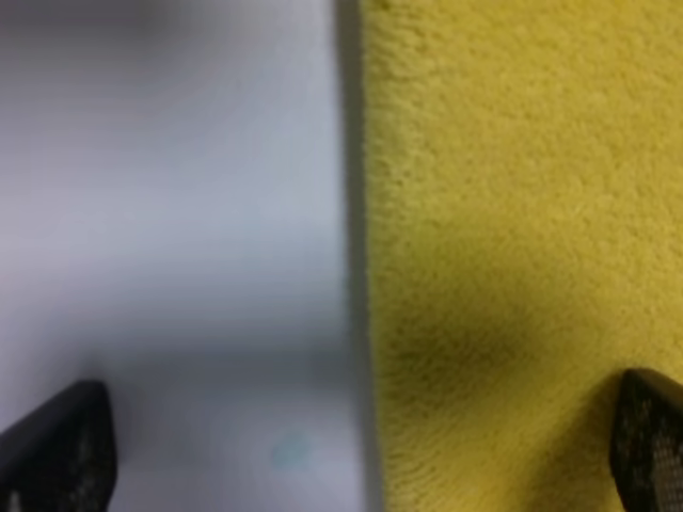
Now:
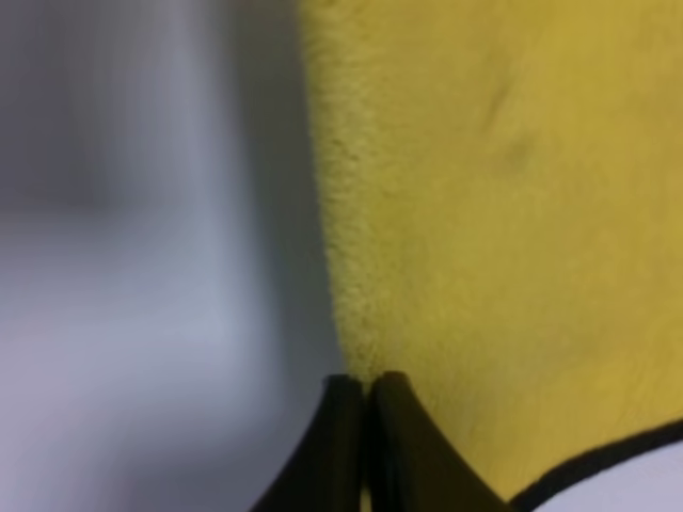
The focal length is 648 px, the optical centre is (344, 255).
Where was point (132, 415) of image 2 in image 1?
[1, 408]
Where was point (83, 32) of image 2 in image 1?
out of view
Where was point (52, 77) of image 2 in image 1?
out of view
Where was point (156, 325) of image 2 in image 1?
[46, 271]
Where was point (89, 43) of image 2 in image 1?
out of view
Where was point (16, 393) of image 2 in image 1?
out of view
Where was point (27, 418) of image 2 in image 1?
out of view
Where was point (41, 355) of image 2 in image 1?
out of view
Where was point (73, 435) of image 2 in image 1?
out of view
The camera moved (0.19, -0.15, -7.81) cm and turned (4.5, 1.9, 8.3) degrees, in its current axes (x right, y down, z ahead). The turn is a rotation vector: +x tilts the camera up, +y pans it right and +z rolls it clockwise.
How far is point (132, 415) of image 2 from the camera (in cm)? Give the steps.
Same point in image 1: (1, 408)
Lens distortion: small
With the camera's turn undone = (1, 408) rotated by (-4.5, -1.9, -8.3) degrees = (-5, 518)
Disparity in x = -5 − 132 = -137 px
Pixels from centre = -5 − 344 = -349 px
Depth = (focal length × move right − pixels from centre × move ahead) ÷ disparity = (648 × 0.19 − (-349) × (-7.81)) ÷ (-137) = (123.12 − 2725.69) ÷ (-137) = -2602.57 ÷ (-137) = 19.0 cm
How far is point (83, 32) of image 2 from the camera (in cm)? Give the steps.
Same point in image 1: out of view, so can't triangulate
Depth ≈ 15.7 cm
